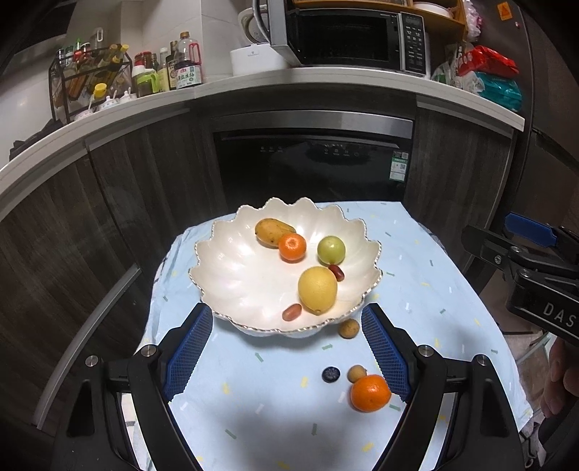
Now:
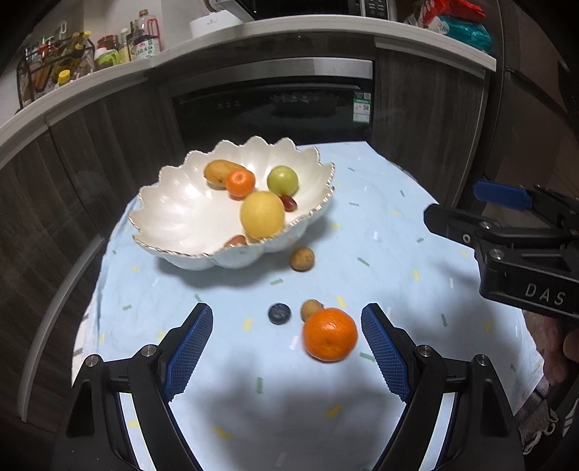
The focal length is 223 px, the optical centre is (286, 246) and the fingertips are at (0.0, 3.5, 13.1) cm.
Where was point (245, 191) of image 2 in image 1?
[297, 256]
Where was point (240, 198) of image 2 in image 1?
[291, 261]
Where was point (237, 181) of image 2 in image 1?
[290, 246]
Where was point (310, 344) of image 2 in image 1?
[356, 400]
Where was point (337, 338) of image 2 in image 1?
[378, 397]
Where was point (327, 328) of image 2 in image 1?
[371, 390]
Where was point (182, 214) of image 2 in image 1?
[237, 271]
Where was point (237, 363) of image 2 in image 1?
[294, 410]
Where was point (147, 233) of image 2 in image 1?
[208, 293]
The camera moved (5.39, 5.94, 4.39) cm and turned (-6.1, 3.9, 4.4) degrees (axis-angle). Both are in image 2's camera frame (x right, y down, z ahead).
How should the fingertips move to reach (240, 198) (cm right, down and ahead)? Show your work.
Same point in image 1: (291, 261)
Lens distortion: small
Without the rotation = (291, 261) rotated by (6.1, -3.9, -4.4) degrees = (276, 237)
Shift in y = 237 − 198 = 39 px
Pixels from centre = 237 − 246 = -9 px
Depth = (focal length × move down − pixels from centre × move ahead) / shift = (223 × 5.94 − (-9) × 4.39) / 39 = (1324.62 − (-39.51)) / 39 = 1364.13 / 39 = 35.0 cm
Right of the camera ≈ -7.5 cm
Down from the camera ≈ -7.8 cm
From the fingertips = (right, down, depth) − fingertips = (-7.5, -7.8, 35.0) − (0.0, 3.5, 13.1) = (-7.5, -11.3, 21.9) cm
Would the fingertips close on that exact spot? no
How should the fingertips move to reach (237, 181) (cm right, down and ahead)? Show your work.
Same point in image 1: (290, 246)
Lens distortion: too large to triangulate
Depth ≈ 31.9 cm
Right of the camera ≈ -7.4 cm
Down from the camera ≈ -9.8 cm
From the fingertips = (right, down, depth) − fingertips = (-7.4, -9.8, 31.9) − (0.0, 3.5, 13.1) = (-7.4, -13.3, 18.8) cm
Would the fingertips close on that exact spot? no
